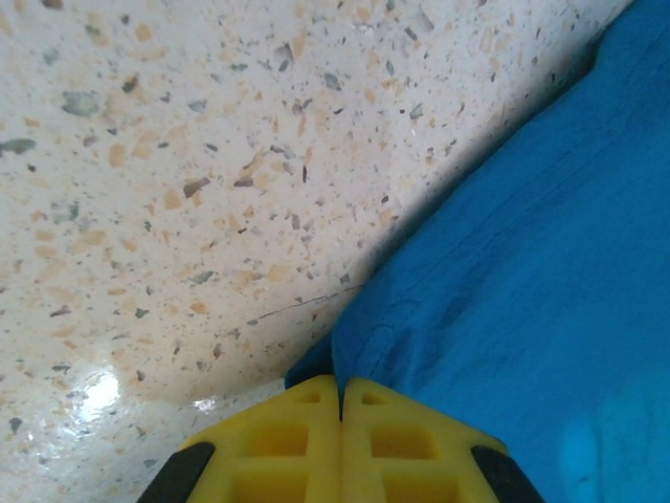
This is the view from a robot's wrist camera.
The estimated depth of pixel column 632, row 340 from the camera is 192 mm.
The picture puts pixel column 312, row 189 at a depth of 81 mm.
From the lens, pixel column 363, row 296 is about 95 mm away.
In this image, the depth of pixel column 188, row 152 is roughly 67 mm.
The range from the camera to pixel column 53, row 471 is 78 mm.
